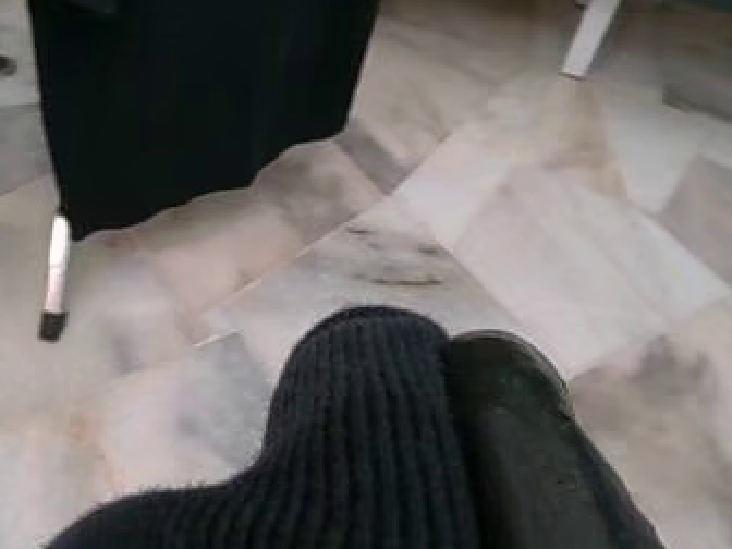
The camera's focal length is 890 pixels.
Looking at this photo, what's the depth of the spot at pixel (103,465)?
[A] 86.8 cm [B] 41.5 cm [C] 379.3 cm [D] 181.4 cm
=> [A] 86.8 cm
Looking at this photo, what's the depth of the spot at pixel (236,351)?
[A] 61.1 cm [B] 37.8 cm [C] 98.9 cm
=> [C] 98.9 cm
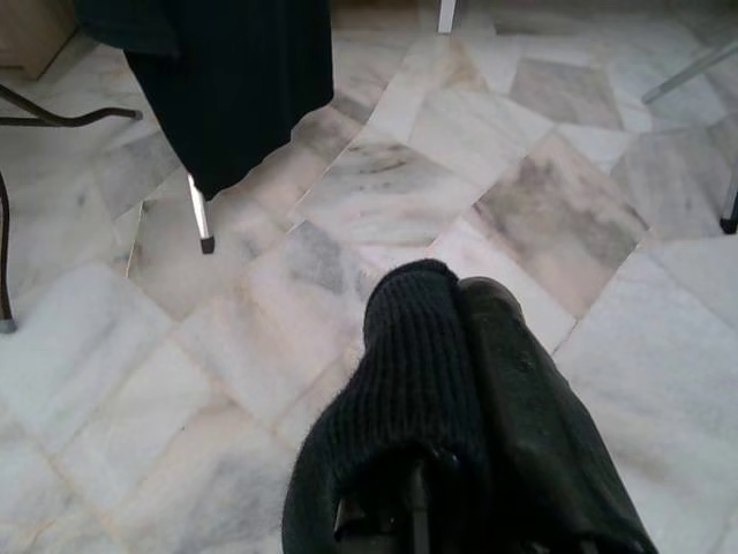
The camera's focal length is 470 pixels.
Looking at this photo, what's the depth of the spot at pixel (334,166)?
[A] 32.1 cm [B] 196.5 cm [C] 58.7 cm [D] 107.4 cm
=> [D] 107.4 cm
Looking at this photo, what's the depth of the spot at pixel (271,476)?
[A] 48.8 cm [B] 72.7 cm
=> [B] 72.7 cm
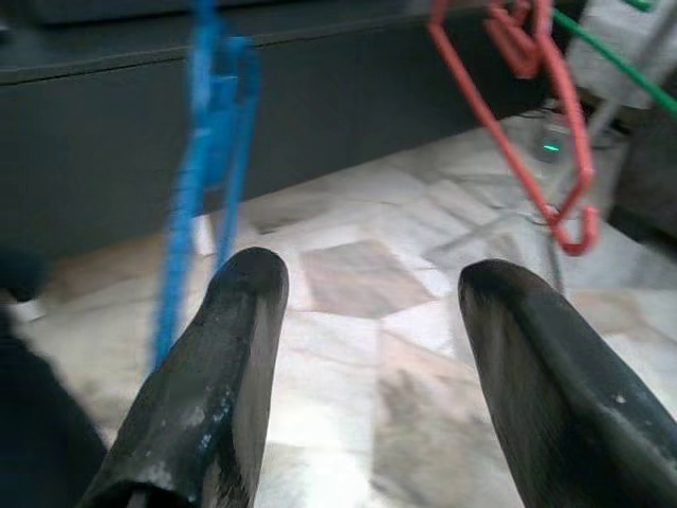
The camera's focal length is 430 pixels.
Looking at this photo, what's the depth of the spot at pixel (472,435)?
[A] 141.2 cm [B] 83.1 cm [C] 48.9 cm [D] 240.0 cm
=> [B] 83.1 cm
Looking at this photo, what's the depth of the spot at pixel (241,339)?
[A] 3.4 cm [B] 6.4 cm
=> [B] 6.4 cm
